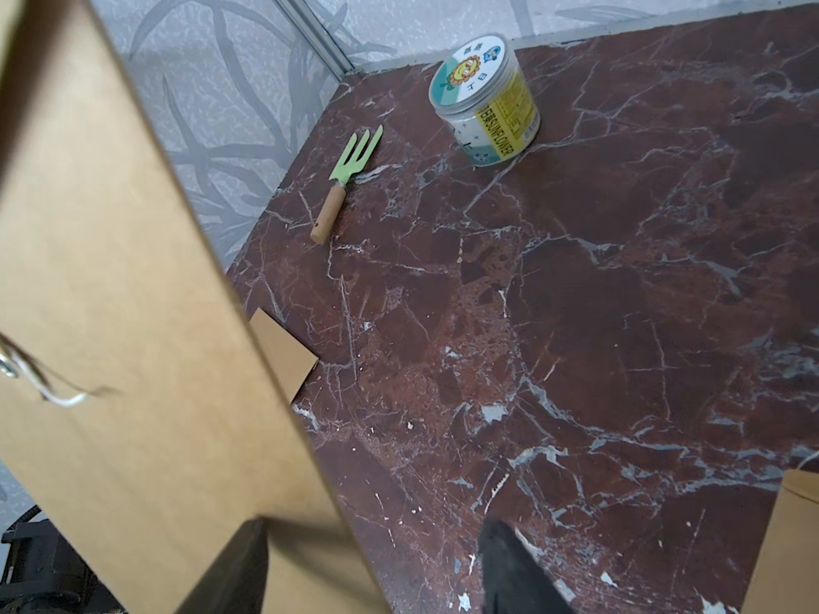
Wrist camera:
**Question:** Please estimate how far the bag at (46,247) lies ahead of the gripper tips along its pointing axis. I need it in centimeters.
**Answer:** About 1.2 cm.

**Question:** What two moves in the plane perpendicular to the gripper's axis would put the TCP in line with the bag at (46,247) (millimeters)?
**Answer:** Move 62 mm to the left and 61 mm up.

